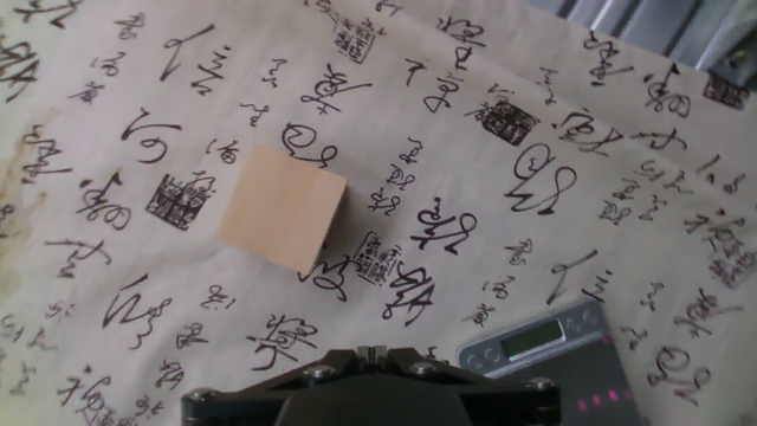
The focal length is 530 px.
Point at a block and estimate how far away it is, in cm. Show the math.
Pixel: (282, 212)
Endpoints: (261, 257), (300, 161)
Apparent span = √((300 − 261)² + (257 − 161)²) = 104 px
Actual span ≈ 6.1 cm
Depth = focal length × actual span ÷ apparent span = 530 × 6.1 ÷ 104 = 31.1 cm
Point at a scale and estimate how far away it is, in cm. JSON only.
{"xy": [547, 343], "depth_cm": 35.2}
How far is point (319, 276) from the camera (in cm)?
36.7
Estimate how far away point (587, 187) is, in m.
0.37
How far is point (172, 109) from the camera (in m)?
0.38
